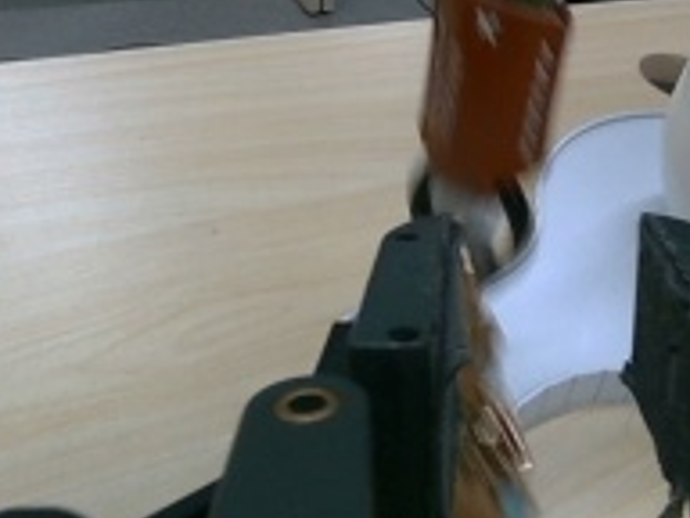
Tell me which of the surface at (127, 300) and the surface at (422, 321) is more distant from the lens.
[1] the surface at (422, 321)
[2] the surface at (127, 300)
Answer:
2
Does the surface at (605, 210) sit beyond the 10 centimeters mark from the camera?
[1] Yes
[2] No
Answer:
1
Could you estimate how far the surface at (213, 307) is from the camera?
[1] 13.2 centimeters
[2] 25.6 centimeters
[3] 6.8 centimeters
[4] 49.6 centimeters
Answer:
2
